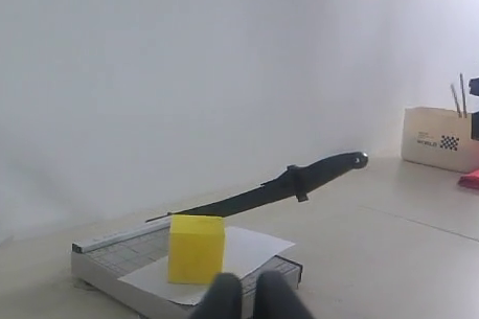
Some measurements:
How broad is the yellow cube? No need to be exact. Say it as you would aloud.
Six centimetres.
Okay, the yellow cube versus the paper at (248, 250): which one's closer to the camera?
The yellow cube.
